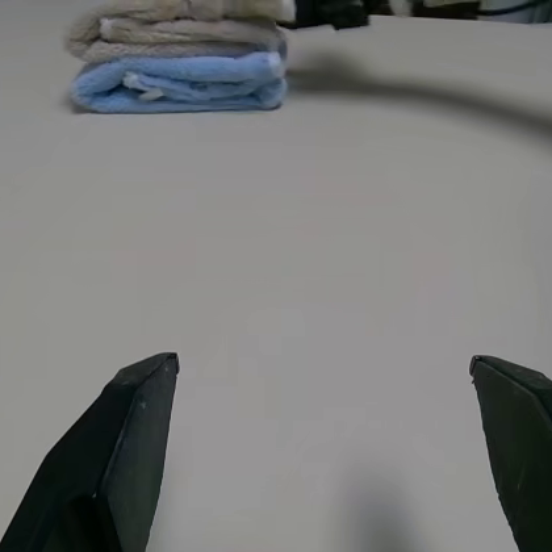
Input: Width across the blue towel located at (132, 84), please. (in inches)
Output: roughly 1.6 in
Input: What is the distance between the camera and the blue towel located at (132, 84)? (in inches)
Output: roughly 16.6 in
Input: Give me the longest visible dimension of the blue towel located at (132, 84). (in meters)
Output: roughly 0.174 m
